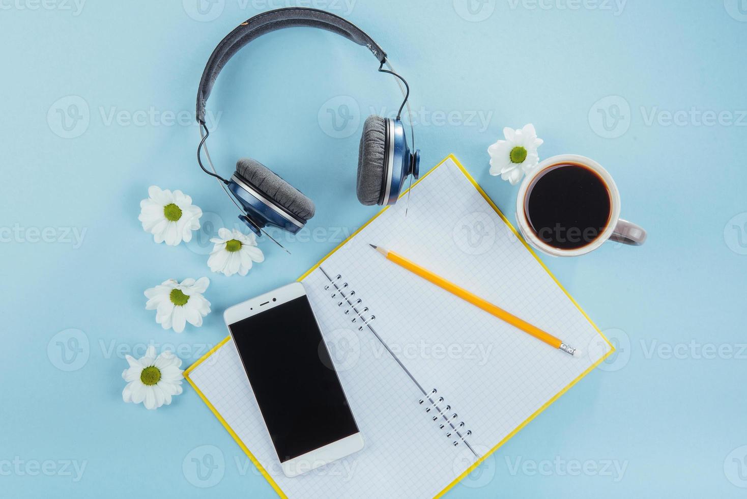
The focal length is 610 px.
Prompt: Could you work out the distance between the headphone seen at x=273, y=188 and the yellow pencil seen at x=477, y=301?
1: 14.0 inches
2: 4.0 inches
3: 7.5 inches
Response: 3

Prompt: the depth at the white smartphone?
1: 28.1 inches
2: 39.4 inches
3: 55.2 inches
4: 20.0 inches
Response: 4

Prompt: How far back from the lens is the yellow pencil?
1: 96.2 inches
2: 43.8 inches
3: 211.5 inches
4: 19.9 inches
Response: 4

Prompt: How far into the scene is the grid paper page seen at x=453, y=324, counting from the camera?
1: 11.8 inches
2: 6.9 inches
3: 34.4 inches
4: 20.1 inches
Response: 4

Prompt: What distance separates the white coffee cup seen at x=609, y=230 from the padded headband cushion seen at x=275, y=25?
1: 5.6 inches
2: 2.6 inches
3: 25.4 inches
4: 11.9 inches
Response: 4

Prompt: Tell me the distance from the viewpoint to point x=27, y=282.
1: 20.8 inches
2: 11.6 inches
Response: 1

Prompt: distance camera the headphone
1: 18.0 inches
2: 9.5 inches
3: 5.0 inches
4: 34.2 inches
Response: 1

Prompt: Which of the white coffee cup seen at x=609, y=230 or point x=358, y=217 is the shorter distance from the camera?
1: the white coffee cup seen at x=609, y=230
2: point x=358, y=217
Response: 1

